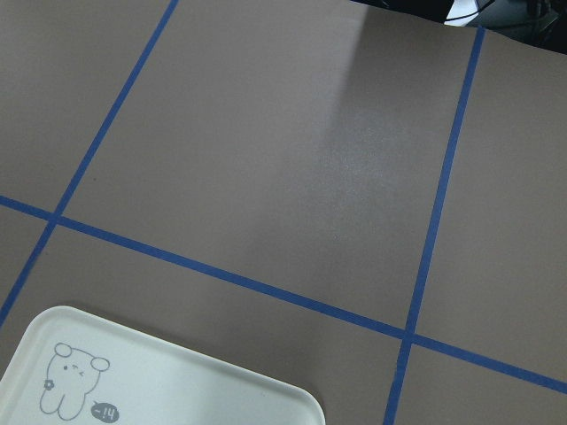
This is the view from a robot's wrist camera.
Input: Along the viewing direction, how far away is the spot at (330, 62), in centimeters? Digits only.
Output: 52.0
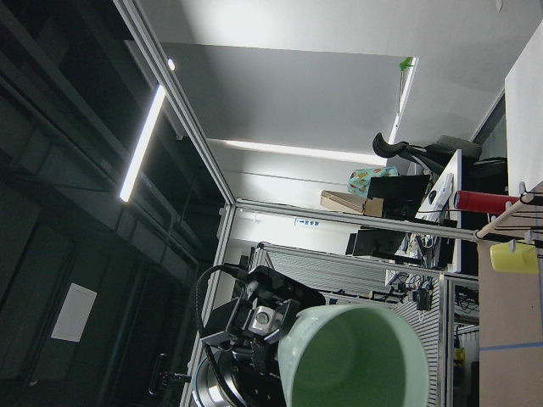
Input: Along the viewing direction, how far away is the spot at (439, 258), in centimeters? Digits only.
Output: 205.7
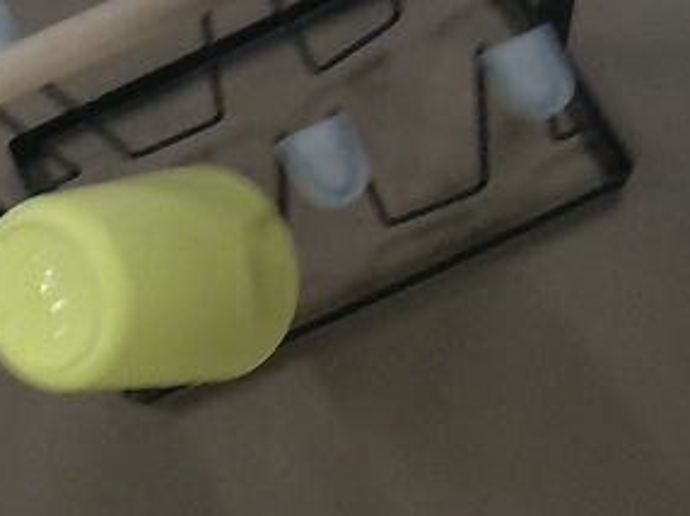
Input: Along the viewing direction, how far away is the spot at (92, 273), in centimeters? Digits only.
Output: 31.1
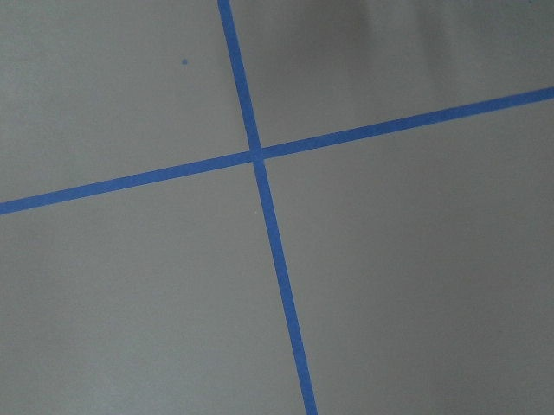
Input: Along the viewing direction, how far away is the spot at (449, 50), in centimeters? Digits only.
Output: 34.6
